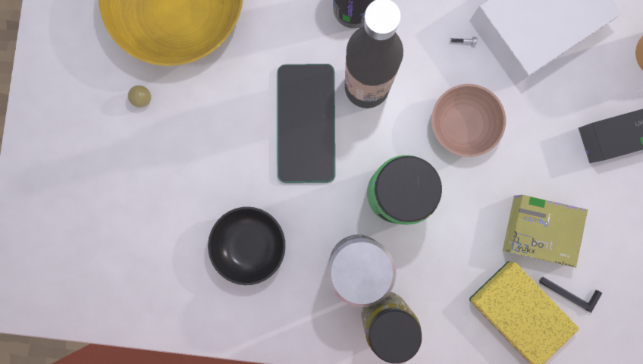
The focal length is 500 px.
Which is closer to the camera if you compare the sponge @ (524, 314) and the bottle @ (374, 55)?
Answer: the bottle
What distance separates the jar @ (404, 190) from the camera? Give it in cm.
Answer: 53.1cm
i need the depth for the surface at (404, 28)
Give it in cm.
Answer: 65.9cm
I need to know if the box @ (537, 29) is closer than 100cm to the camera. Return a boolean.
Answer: true
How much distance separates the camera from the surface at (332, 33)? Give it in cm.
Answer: 66.2cm
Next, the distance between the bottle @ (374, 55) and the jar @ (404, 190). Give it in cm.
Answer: 14.6cm
